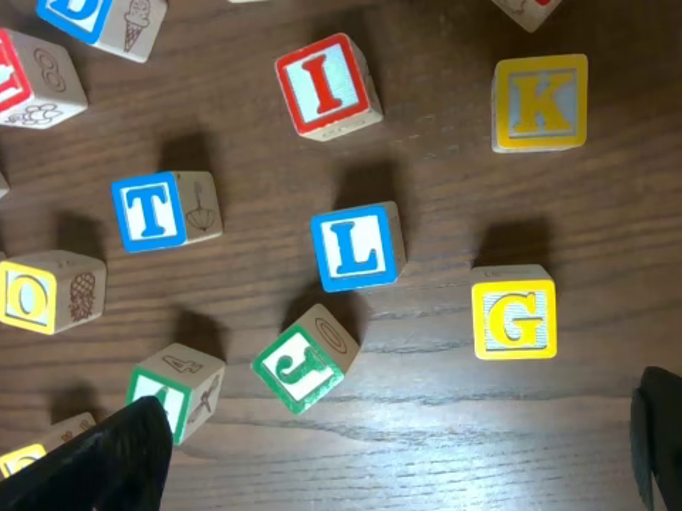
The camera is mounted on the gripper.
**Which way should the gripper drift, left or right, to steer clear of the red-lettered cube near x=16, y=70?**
right

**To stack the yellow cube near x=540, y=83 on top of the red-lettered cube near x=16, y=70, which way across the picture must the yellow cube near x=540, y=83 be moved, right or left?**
left

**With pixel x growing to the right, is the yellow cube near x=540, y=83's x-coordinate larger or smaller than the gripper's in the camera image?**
larger

